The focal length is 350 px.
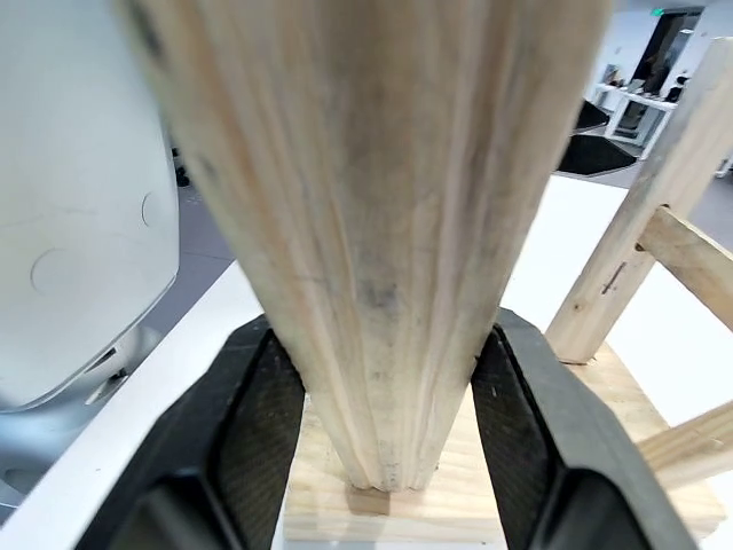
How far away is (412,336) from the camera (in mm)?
67

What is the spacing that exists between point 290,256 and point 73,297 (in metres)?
0.188

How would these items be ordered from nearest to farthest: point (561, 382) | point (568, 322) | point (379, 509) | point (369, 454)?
point (561, 382)
point (369, 454)
point (379, 509)
point (568, 322)

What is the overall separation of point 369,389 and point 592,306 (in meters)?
0.213

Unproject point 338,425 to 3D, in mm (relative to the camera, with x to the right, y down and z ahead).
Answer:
(-12, 38, 100)

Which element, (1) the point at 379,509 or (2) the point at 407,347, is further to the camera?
(1) the point at 379,509

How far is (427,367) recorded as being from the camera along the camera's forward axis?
0.075 m

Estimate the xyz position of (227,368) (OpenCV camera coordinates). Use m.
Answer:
(-0.028, 0.014, 0.064)

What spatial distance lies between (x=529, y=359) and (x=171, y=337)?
277 millimetres

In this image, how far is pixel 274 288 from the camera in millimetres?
60

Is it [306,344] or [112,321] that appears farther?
[112,321]

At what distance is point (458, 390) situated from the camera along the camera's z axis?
0.088m

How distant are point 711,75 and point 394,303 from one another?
21.8cm

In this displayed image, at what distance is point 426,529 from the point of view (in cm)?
16.3

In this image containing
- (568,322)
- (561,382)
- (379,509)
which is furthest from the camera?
(568,322)

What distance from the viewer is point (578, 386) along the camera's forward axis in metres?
0.061

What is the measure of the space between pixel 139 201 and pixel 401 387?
20.5cm

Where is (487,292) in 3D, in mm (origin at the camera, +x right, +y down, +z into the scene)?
(19, 0, 62)

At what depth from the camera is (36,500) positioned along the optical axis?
0.170 metres

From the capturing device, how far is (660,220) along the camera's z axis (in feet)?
0.650

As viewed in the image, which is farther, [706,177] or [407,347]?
[706,177]

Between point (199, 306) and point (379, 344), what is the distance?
271 millimetres

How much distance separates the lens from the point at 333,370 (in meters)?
0.076
